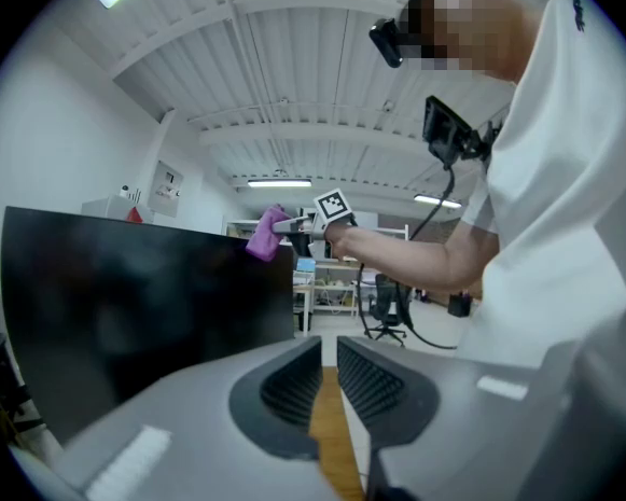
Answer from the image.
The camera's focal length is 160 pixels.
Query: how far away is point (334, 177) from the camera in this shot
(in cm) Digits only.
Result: 307
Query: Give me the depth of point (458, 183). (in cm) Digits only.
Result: 242
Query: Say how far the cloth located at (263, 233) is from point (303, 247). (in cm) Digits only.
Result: 10
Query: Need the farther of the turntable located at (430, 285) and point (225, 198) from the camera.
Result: not in view
